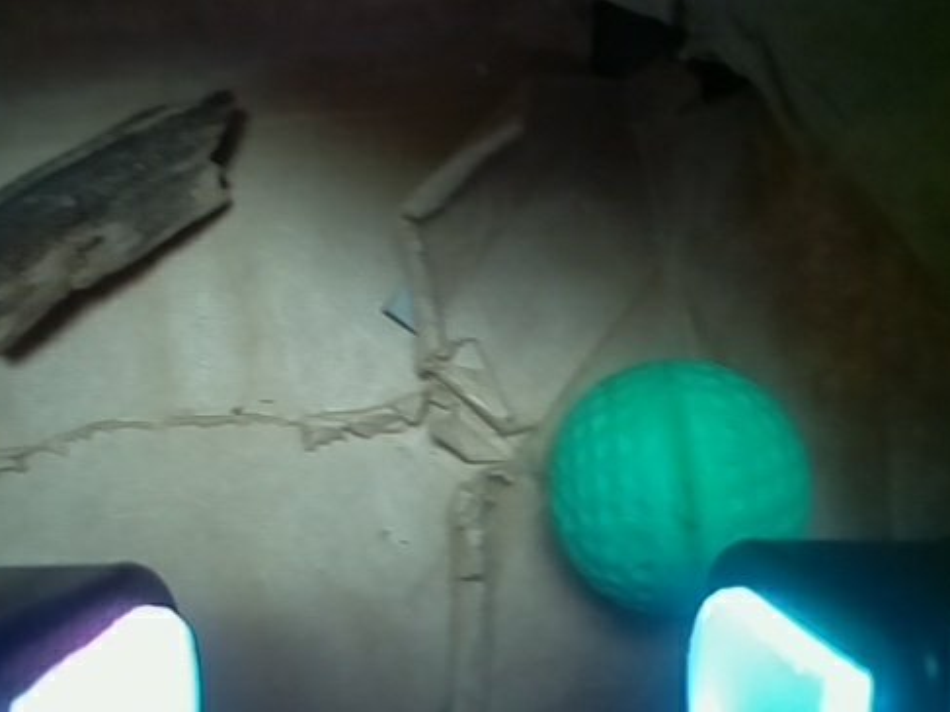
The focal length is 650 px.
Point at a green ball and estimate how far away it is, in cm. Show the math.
Position in the image: (681, 461)
Endpoints: (561, 542), (780, 411)
Span in pixels = sqrt((780 - 561)**2 + (542 - 411)**2) = 255 px
True span ~ 4.0 cm
Distance = focal length * true span / span in pixels = 650 * 4.0 / 255 = 10.2 cm
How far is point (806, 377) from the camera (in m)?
0.12
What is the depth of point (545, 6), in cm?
13.4
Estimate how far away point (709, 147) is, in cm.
12.9
